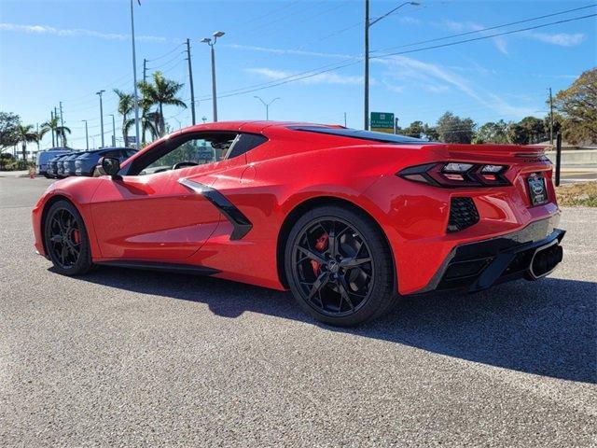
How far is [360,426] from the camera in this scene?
2.05m

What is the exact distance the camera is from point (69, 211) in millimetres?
4652

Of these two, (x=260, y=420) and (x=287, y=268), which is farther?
(x=287, y=268)

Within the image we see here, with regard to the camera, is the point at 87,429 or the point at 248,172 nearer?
the point at 87,429

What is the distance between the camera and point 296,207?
3.27m

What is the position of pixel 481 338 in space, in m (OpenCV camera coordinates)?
(1.04, 0.65, 2.94)

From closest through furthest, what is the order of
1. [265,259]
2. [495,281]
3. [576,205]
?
[495,281], [265,259], [576,205]

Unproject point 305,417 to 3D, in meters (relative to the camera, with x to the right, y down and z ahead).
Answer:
(0.03, 0.79, 2.12)

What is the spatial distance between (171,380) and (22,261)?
12.3 feet

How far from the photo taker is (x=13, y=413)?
2.22 metres

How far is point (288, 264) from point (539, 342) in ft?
4.99

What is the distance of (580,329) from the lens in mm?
3029

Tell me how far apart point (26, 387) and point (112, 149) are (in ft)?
63.1

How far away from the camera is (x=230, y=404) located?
88.5 inches

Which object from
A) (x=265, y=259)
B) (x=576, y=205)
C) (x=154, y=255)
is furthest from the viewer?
(x=576, y=205)

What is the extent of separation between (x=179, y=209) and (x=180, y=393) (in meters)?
1.76

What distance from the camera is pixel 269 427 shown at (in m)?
2.06

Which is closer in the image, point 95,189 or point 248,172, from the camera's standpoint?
point 248,172

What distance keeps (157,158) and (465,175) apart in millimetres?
2556

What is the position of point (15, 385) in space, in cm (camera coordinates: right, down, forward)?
(-136, 77, 250)

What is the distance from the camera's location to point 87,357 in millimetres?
2793

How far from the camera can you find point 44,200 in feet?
16.0

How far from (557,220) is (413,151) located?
49.4 inches
